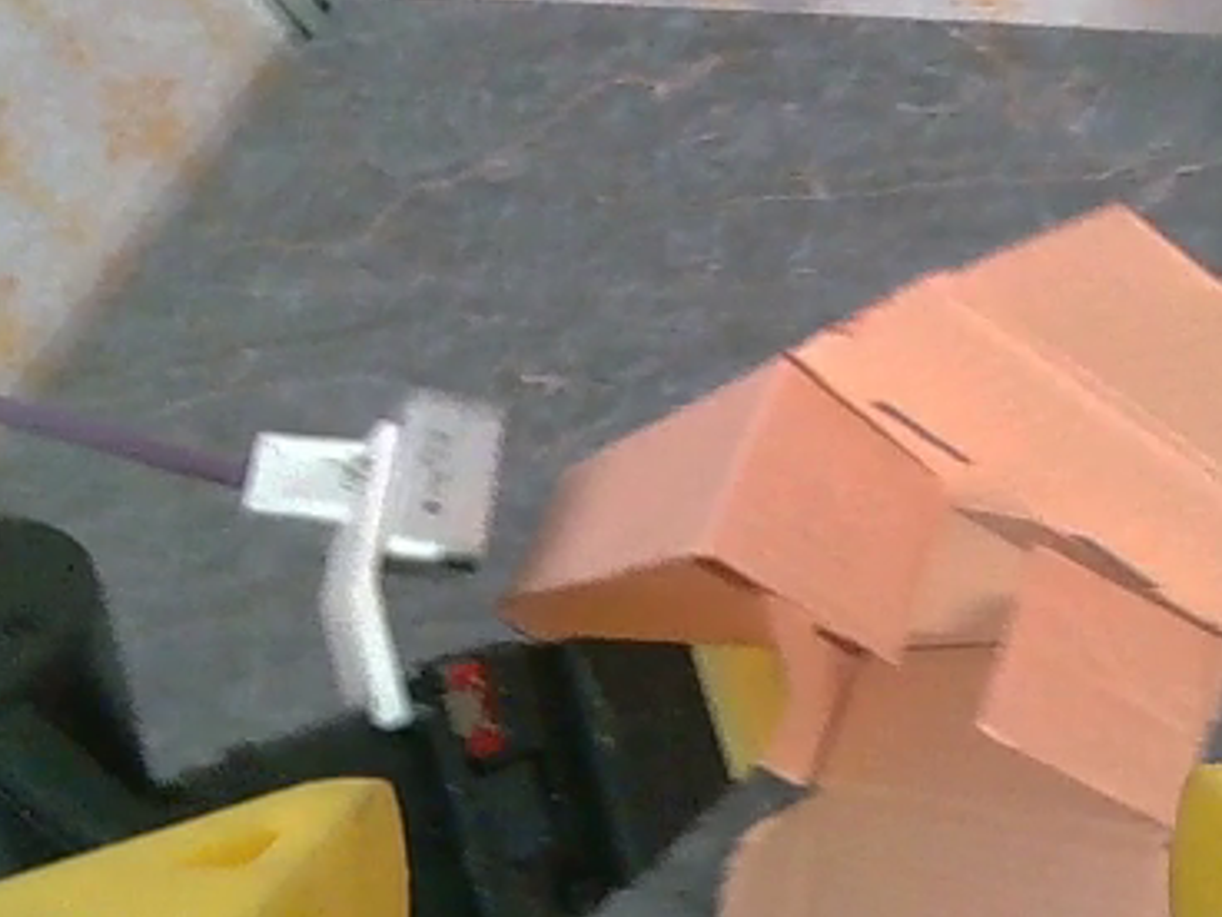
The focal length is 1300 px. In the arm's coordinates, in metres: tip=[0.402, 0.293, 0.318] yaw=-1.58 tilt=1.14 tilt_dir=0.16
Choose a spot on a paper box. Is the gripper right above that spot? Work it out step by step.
Paper box: pixel (1004, 509)
Going straight down, the gripper lands: below the image
Offset right in the image ≈ 0.000 m
Offset up in the image ≈ 0.089 m
Image right, in the arm's axes = (cos(yaw), sin(yaw)) = (cos(-1.58), sin(-1.58)) = (-0.009, -1.000)
Image up, in the arm's axes = (-sin(yaw), cos(yaw)) = (1.000, -0.009)
Move = offset right × image right + offset up × image up = 0.000 × (-0.009, -1.000) + 0.089 × (1.000, -0.009) = (0.089, -0.001) m
Target = tip + move = (0.402, 0.293) + (0.089, -0.001) = (0.491, 0.292) m
Length of the move = √(0.089² + (-0.001)²) = 0.089 m
Lined up (within 0.02 m)? 0.089 ≥ 0.02, so no
